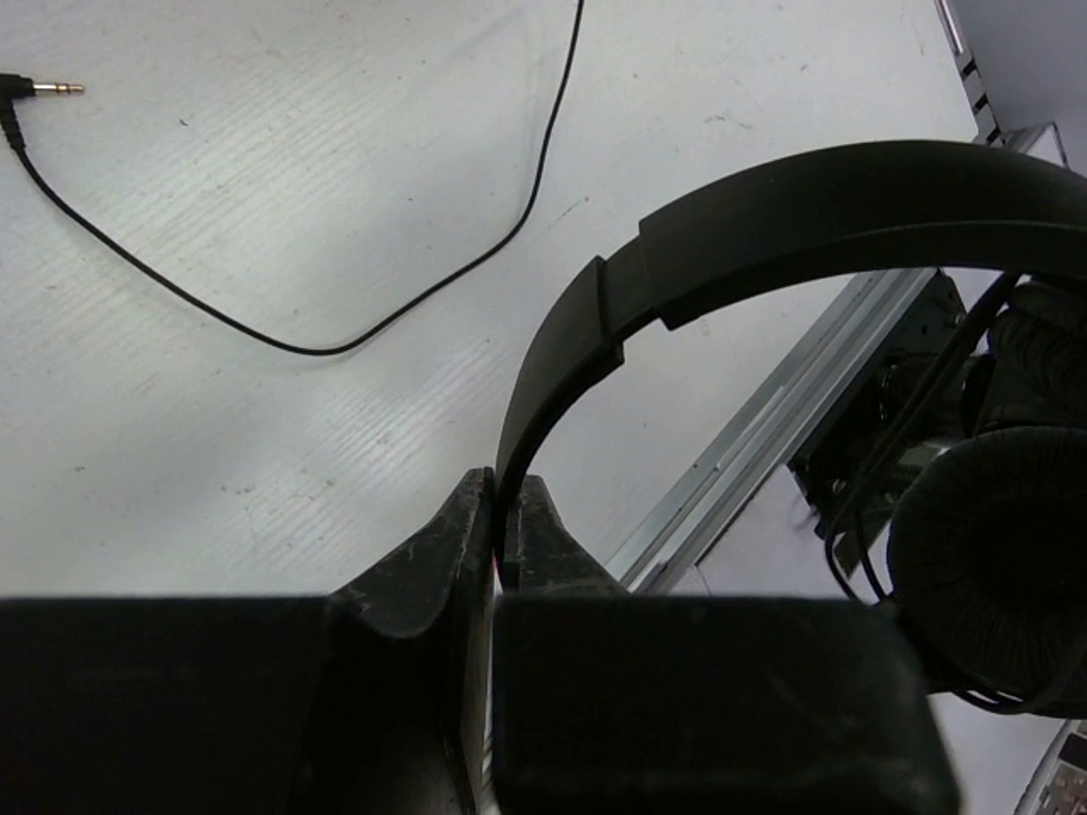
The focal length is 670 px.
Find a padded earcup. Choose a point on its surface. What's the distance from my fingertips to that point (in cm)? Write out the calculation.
Where the fingertips would meet: pixel (506, 489), depth ≈ 14.9 cm
Padded earcup: pixel (987, 550), depth ≈ 17.0 cm
Ahead = object depth − fingertip depth = 17.0 − 14.9 = 2.1 cm
Right of the fingertips ≈ 12.3 cm
Down from the fingertips ≈ 1.9 cm
Total distance = √(ahead² + right² + down²) = √(2.1² + 12.3² + 1.9²) = 12.6 cm
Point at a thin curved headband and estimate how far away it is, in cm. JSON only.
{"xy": [885, 204], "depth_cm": 8.4}
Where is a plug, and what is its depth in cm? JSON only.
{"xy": [31, 89], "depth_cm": 22.2}
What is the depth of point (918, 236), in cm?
8.0
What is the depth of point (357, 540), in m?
0.289
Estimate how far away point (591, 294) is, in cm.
10.6
